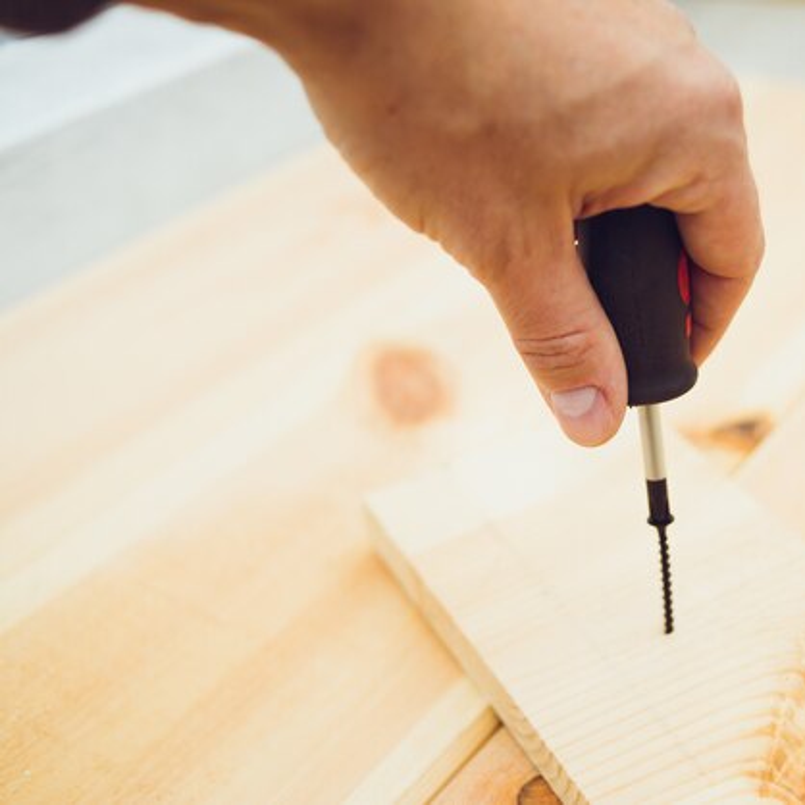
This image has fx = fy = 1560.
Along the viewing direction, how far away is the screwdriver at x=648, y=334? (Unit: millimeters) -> ~238 millimeters
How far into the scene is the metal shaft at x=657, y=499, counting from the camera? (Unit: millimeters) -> ~254 millimeters
